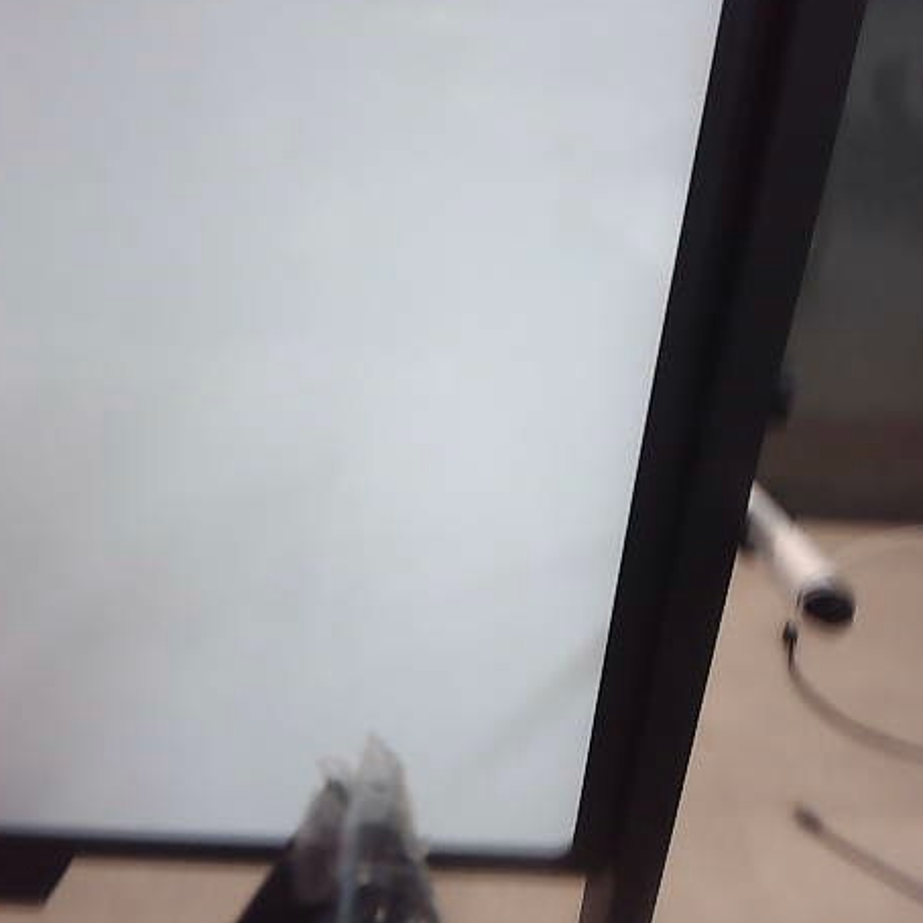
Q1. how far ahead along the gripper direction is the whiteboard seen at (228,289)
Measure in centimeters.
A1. approx. 21.5 centimeters

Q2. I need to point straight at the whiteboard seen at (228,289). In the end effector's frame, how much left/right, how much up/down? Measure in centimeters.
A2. left: 6.4 centimeters, down: 3.2 centimeters

